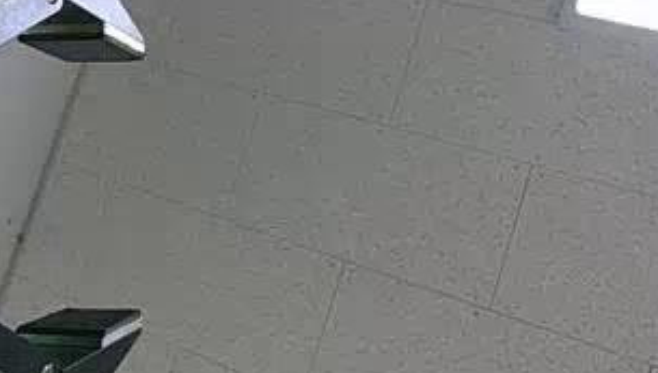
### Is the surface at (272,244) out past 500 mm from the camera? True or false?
true

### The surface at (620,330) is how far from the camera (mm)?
roughly 821 mm

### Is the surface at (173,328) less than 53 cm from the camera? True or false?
false

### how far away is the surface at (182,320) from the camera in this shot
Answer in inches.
roughly 40.6 in

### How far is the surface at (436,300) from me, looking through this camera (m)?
roughly 0.907 m

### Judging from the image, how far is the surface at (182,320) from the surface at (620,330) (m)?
roughly 0.877 m

